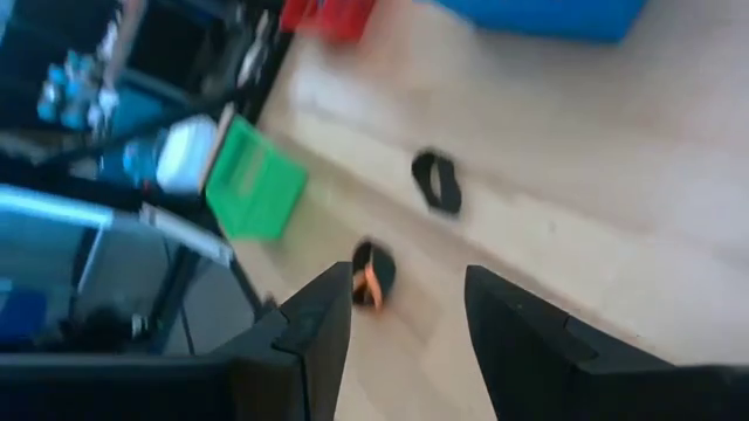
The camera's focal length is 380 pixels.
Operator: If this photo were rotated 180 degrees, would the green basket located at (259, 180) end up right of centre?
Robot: Yes
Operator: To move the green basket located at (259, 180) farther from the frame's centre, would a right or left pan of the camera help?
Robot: Right
